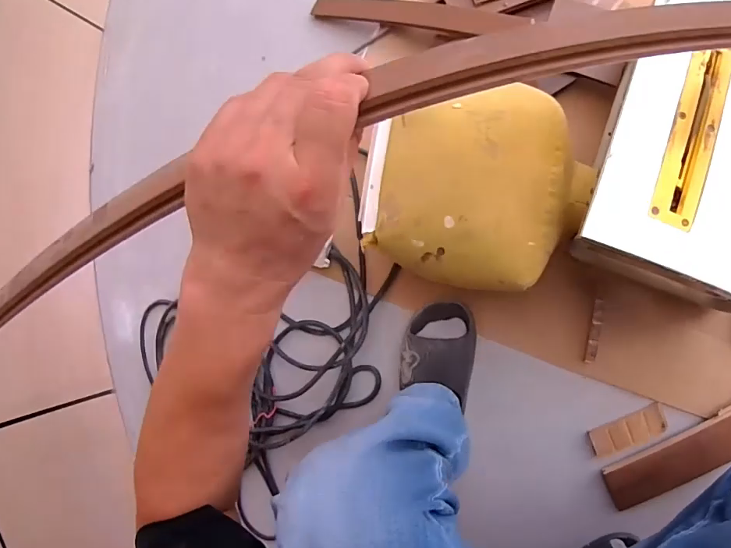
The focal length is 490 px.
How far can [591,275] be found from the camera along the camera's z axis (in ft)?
2.185

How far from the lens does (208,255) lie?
0.250 metres

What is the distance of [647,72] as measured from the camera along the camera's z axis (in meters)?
0.413

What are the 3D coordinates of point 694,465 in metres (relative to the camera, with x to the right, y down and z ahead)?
(0.523, 0.315, 0.609)

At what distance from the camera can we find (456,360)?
2.296 ft

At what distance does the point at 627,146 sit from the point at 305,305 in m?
0.562

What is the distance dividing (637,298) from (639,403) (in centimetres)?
16.8

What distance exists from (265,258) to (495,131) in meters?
0.321

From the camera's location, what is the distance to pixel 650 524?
62.4 centimetres

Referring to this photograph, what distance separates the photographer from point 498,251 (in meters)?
0.502

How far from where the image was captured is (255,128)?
0.217 m

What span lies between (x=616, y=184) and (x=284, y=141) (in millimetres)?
350

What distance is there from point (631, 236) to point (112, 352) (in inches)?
41.30

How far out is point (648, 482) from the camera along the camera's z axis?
0.625 metres

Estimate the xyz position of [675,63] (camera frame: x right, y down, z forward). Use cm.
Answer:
(30.9, -24.0, 40.4)

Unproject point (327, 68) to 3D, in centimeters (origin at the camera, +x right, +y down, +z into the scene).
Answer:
(-2.4, -9.9, 22.3)

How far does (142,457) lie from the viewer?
1.019 feet
